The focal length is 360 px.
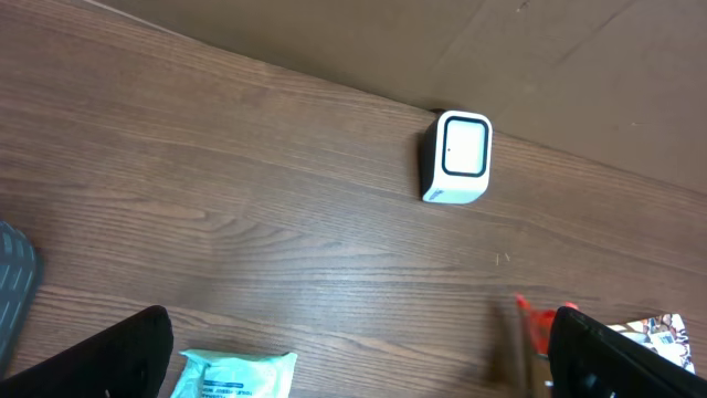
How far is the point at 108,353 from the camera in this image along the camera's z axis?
7.2 cm

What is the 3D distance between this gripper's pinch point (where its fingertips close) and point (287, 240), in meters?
0.41

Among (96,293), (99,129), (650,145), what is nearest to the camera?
(96,293)

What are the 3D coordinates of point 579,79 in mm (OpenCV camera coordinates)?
(310, -168, 493)

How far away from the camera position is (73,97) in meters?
0.48

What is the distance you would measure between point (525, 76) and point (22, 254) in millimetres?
645

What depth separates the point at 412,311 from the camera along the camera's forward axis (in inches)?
20.01

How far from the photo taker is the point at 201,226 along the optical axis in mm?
470

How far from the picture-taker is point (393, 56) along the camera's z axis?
0.51 meters

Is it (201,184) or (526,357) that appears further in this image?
(526,357)

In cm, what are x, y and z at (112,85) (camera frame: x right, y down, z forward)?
(-34.0, -15.9, 49.4)

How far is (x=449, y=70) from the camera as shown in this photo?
0.52m

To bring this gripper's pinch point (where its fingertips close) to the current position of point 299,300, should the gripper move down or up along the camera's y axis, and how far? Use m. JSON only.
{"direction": "down", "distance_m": 0.098}

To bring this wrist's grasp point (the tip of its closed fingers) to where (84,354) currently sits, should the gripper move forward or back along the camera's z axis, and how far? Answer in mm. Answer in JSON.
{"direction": "back", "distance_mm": 27}

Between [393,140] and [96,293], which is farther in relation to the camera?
[393,140]

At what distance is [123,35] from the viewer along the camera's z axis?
519 millimetres

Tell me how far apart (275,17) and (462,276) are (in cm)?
45.8

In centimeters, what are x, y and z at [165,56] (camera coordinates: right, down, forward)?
(-28.3, -21.2, 52.6)

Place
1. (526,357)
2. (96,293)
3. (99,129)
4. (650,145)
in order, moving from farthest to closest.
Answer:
(650,145) > (526,357) > (99,129) > (96,293)

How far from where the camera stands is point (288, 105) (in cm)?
55.3

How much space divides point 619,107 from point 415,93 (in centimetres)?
30.4

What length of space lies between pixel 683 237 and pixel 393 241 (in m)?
0.60

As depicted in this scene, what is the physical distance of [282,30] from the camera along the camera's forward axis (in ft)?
1.65

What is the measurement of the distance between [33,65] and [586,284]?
887 mm

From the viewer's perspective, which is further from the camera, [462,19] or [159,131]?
[159,131]

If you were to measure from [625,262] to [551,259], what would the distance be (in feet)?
0.52

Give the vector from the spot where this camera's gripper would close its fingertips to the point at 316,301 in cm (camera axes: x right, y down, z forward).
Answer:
(-5.2, 10.1, 38.4)
